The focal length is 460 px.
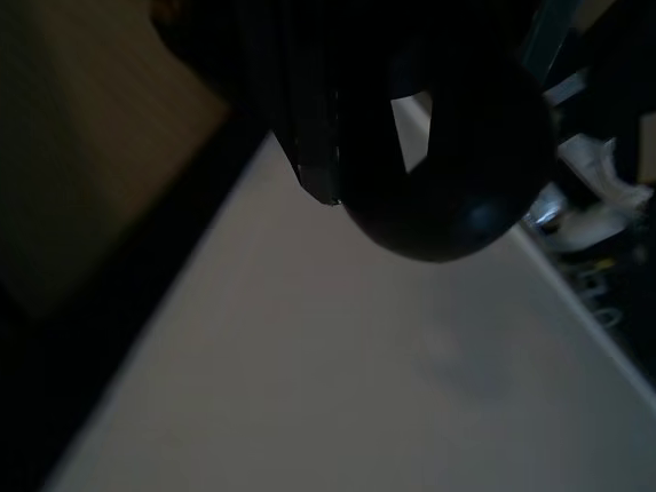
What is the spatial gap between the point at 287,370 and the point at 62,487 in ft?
0.401

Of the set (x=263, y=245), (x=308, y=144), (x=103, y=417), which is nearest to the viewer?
(x=308, y=144)

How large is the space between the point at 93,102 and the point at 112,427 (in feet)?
2.682

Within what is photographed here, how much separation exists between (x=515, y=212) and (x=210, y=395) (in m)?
0.184

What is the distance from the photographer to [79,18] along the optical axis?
0.777 m

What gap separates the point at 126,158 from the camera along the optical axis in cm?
88.0

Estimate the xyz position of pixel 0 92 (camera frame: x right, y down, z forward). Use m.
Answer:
(-0.605, -0.285, 0.859)

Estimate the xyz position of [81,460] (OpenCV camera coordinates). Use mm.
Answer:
(-87, 76, 161)

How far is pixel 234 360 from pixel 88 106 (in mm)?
789

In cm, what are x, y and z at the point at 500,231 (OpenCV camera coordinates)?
(2.6, -0.2, 6.7)

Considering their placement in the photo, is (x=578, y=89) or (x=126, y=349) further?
(x=578, y=89)

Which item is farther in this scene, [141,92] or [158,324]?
[141,92]

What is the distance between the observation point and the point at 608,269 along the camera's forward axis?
2.764 feet

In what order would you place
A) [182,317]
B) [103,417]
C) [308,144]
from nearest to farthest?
[308,144], [103,417], [182,317]

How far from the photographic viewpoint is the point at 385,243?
0.071 meters

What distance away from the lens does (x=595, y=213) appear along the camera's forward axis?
0.744 meters

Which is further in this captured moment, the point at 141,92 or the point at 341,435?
the point at 141,92

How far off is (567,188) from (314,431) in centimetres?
68.8

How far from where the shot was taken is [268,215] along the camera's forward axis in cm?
30.9

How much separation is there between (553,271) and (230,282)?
71.5cm

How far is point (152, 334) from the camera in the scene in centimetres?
20.7

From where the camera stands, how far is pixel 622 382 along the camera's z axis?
845 millimetres

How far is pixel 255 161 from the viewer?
0.327 m
